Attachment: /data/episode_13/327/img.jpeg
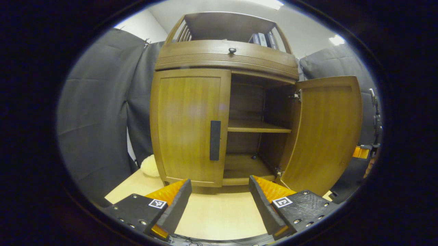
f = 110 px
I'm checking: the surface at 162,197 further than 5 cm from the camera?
yes

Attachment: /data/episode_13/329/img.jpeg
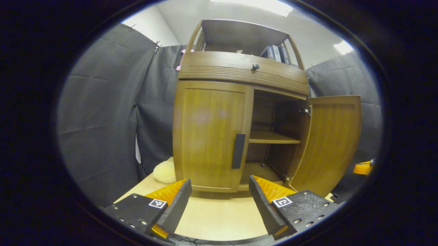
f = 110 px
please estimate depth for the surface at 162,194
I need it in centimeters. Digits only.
6.9

